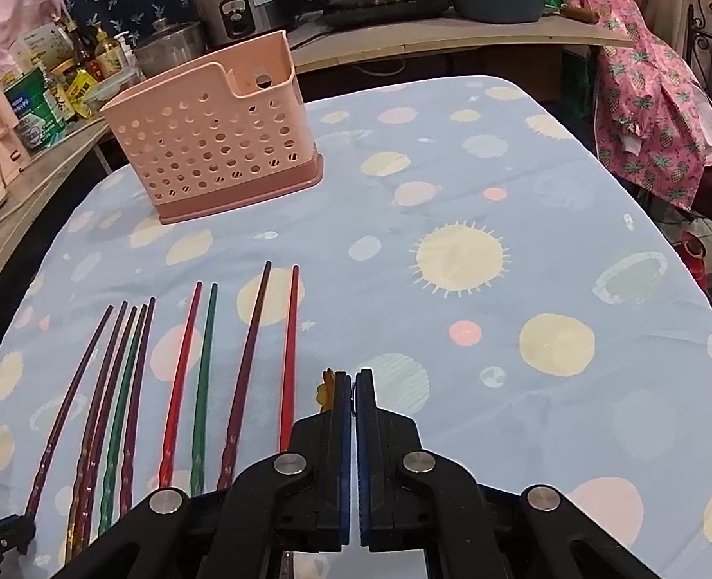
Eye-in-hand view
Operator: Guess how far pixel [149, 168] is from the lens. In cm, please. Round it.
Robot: 35
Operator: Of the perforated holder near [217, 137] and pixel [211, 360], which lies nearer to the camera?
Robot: pixel [211, 360]
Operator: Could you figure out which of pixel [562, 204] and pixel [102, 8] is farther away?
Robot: pixel [102, 8]
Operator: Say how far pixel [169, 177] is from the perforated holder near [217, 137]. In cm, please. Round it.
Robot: 7
